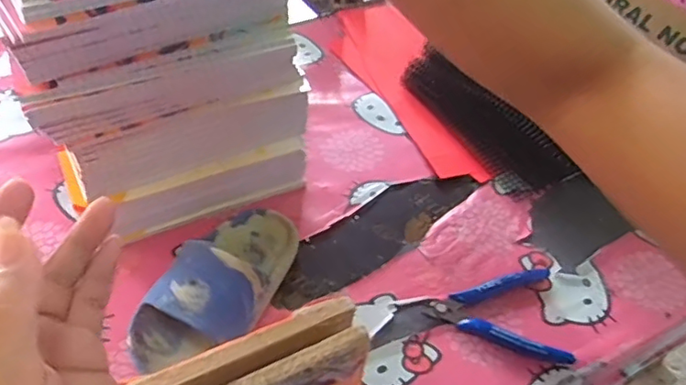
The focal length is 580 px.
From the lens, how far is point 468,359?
0.466 meters

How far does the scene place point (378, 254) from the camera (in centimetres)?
52.5

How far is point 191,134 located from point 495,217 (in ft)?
0.980

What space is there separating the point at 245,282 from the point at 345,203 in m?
0.159

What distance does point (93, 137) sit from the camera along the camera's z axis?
1.416 feet

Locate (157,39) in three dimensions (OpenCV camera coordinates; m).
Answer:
(-0.133, -0.109, 0.414)

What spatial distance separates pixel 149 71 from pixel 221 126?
0.281 feet

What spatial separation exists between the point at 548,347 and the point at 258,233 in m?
0.262

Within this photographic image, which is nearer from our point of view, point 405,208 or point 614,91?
point 614,91

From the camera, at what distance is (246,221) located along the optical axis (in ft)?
1.717

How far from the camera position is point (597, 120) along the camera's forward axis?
0.296 meters

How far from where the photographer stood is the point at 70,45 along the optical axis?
37.9 cm

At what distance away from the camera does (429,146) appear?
24.49 inches

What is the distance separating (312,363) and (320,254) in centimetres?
19.0

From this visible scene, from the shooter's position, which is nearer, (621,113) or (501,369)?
(621,113)

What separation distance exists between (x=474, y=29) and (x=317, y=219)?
286mm

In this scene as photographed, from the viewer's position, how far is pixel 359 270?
51.6cm

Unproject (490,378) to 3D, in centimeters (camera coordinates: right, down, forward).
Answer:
(11.6, 14.6, 45.7)

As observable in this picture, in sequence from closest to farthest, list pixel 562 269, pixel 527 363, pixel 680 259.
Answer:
pixel 680 259, pixel 527 363, pixel 562 269

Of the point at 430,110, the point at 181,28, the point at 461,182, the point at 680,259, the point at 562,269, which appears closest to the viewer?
the point at 680,259

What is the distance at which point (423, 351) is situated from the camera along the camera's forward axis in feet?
1.527

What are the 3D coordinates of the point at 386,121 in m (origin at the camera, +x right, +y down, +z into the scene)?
(0.049, -0.079, 0.648)

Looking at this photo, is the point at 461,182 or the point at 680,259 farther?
the point at 461,182
